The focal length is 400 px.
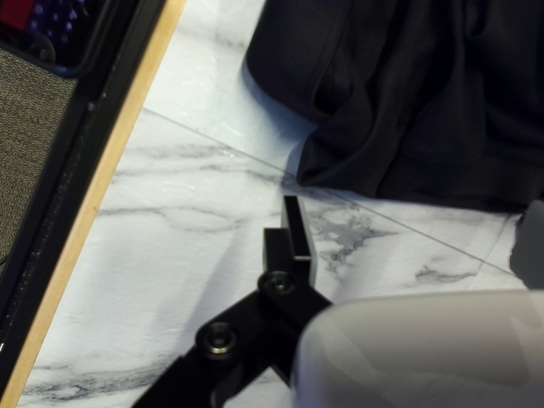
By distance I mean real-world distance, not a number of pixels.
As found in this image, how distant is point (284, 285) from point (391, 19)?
0.568ft

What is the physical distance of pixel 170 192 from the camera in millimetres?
205

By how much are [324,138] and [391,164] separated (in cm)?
5.8

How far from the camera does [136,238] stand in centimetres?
20.5

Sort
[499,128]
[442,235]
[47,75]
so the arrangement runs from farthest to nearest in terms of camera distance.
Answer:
[47,75] > [442,235] > [499,128]

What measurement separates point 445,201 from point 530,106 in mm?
79

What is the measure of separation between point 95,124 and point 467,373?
7.05 inches

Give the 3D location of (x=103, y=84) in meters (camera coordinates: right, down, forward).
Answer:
(-0.079, -0.056, 0.183)

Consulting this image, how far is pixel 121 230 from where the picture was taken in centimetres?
20.0

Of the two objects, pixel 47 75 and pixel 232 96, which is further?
pixel 47 75

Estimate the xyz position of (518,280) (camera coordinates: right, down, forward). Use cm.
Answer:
(22.3, 6.9, 37.8)

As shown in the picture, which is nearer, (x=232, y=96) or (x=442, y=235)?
(x=232, y=96)

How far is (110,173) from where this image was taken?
189mm

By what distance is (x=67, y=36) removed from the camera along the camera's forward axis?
156mm

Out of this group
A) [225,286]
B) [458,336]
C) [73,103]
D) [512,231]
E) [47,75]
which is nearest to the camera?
[458,336]

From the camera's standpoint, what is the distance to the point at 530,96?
0.857ft

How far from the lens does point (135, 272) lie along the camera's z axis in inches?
8.31

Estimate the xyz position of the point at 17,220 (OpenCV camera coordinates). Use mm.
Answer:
(-622, 41, 940)

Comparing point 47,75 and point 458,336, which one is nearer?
point 458,336

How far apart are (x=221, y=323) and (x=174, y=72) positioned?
0.435ft

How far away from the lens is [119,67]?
0.181m

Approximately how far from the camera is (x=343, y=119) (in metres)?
0.186

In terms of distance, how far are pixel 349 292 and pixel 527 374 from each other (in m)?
0.227
